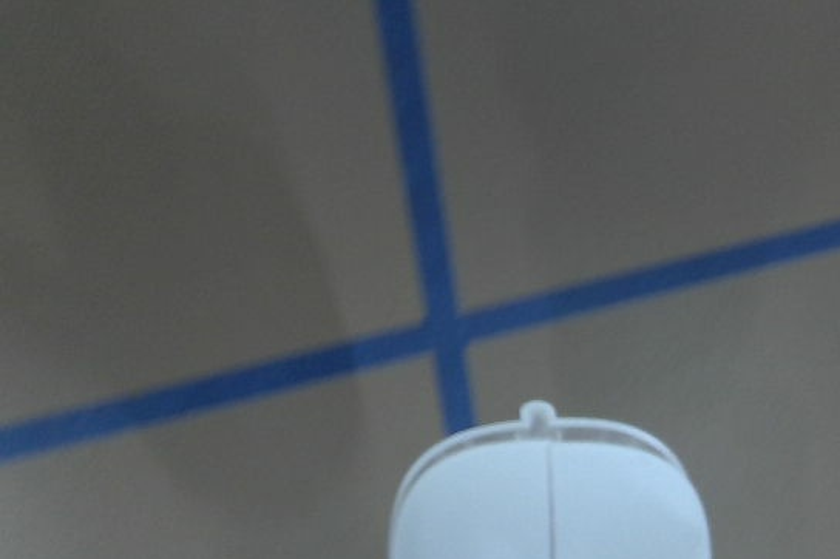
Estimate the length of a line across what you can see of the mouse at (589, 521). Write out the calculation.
True span ≈ 5.7 cm
Endpoints: (391, 521), (707, 521)
Span in pixels = 707 - 391 = 316 px
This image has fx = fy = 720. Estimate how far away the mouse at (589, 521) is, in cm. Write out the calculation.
Distance from the camera = focal length × true span / span in pixels = 720 × 5.7 / 316 = 13.0 cm
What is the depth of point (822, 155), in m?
0.226
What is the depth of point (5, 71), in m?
0.166
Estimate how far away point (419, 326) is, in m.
0.208
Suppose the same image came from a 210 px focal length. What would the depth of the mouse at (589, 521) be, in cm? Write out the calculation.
Distance from the camera = focal length × true span / span in pixels = 210 × 5.7 / 316 = 3.8 cm
